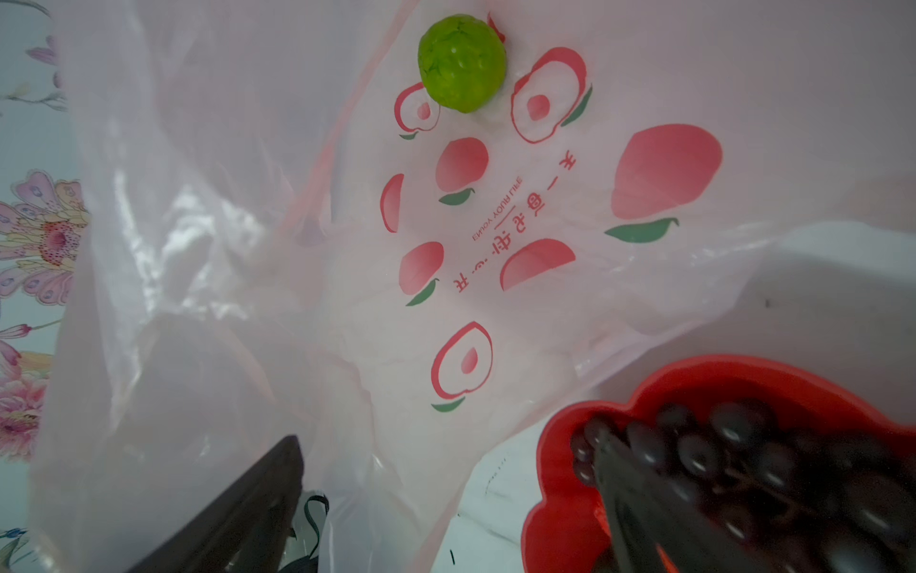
[INFO] tool tip to the green netted ball at (461, 63) along axis: 8.5 inches
[INFO] jaw alignment to the green netted ball at (461, 63): 0.3 inches to the right and 4.4 inches up
